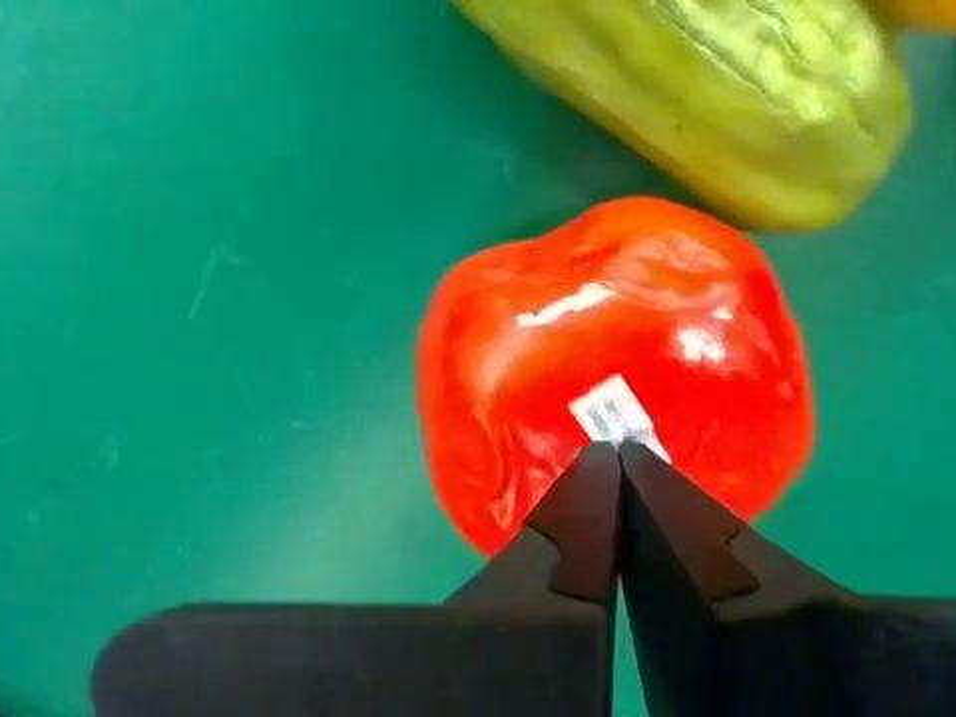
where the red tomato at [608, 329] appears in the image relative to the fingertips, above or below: above
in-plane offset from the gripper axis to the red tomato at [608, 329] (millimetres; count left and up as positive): [2, 20]
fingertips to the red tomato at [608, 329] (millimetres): 28
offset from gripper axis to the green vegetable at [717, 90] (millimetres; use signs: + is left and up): [-16, 62]
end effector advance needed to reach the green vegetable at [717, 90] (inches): 0.8
